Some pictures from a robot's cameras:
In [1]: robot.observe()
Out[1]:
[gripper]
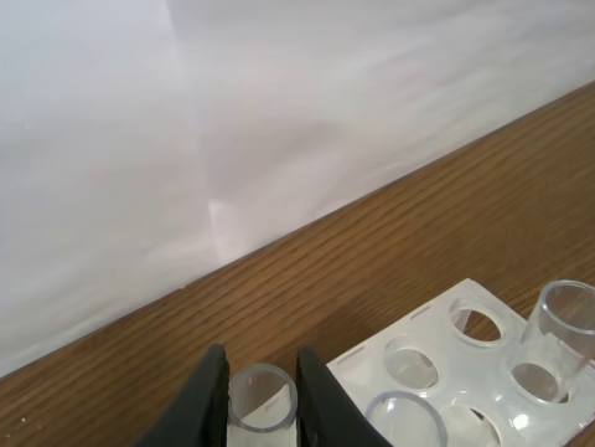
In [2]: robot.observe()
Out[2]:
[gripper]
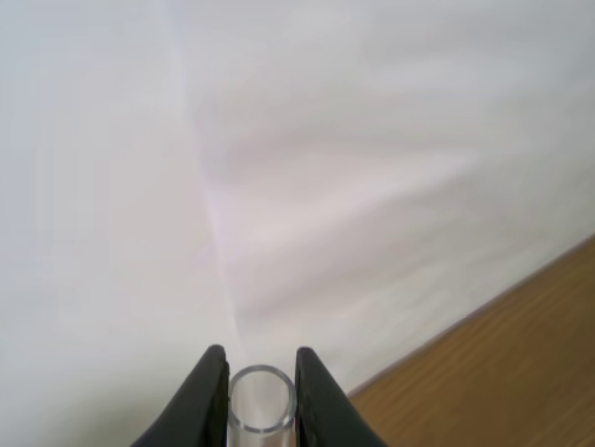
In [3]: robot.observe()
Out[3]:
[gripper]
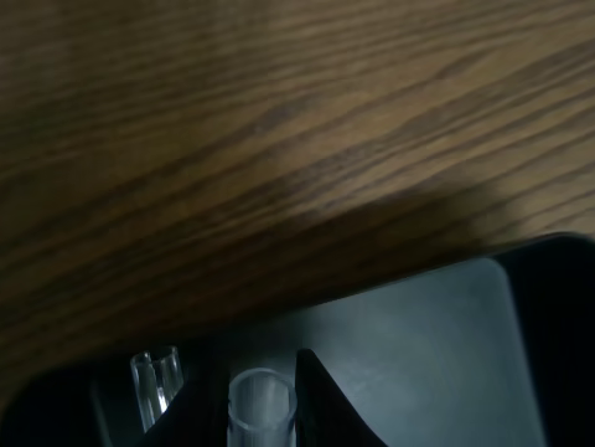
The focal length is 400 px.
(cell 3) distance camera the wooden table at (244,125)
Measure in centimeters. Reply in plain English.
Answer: From where the picture was taken, the wooden table at (244,125) is about 15cm away.
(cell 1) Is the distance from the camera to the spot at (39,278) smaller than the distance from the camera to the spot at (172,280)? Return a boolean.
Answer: true
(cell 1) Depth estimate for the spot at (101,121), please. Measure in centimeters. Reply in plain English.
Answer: In camera coordinates, the spot at (101,121) has a depth of 19cm.
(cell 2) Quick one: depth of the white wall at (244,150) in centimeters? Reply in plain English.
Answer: In camera coordinates, the white wall at (244,150) has a depth of 28cm.
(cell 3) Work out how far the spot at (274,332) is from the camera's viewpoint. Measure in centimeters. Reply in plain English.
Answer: The spot at (274,332) has a depth from the camera of 15cm.
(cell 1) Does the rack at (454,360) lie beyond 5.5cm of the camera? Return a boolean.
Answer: true
